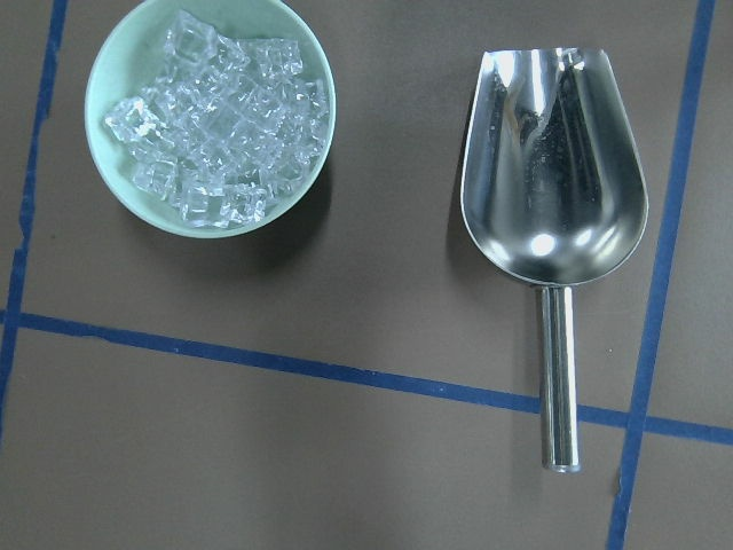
Query: Tell me the distance from the camera to the spot at (x=360, y=230).
Result: roughly 33.3 centimeters
Query: Depth reading at the spot at (x=355, y=324)?
Result: roughly 33.3 centimeters
Query: Depth comparison between the spot at (x=515, y=204) and the spot at (x=17, y=289): which is farther?
Result: the spot at (x=17, y=289)
Query: what's the real distance the spot at (x=8, y=89) to the spot at (x=360, y=230)
Result: roughly 25.0 centimeters
